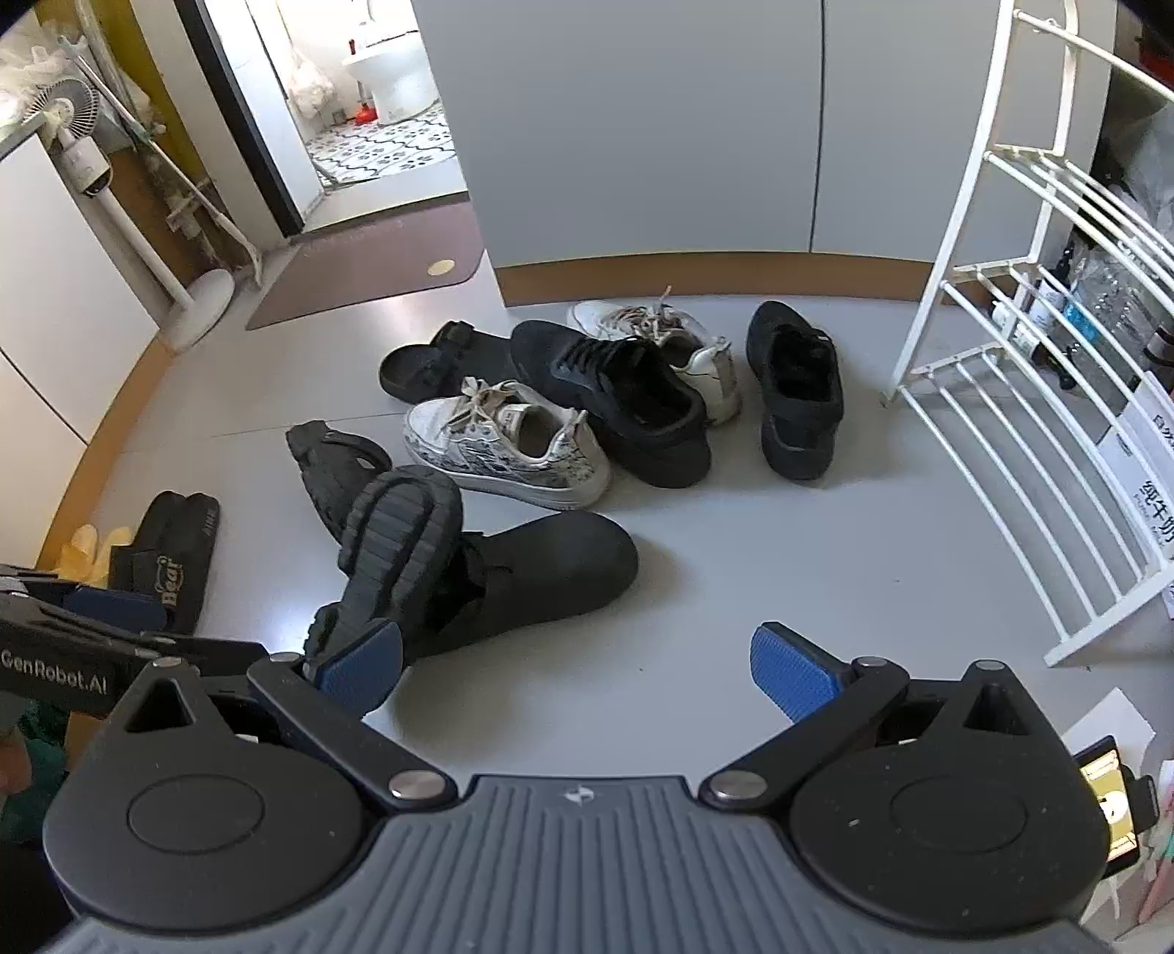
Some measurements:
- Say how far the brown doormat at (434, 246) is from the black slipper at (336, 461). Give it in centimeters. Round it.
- 64 cm
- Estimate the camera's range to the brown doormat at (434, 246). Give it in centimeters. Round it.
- 104 cm
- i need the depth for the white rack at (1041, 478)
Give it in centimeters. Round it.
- 55 cm
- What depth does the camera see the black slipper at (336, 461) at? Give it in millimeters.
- 619 mm
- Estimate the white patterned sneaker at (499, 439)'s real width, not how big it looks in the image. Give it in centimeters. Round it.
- 13 cm
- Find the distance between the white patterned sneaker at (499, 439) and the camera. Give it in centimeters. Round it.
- 59 cm
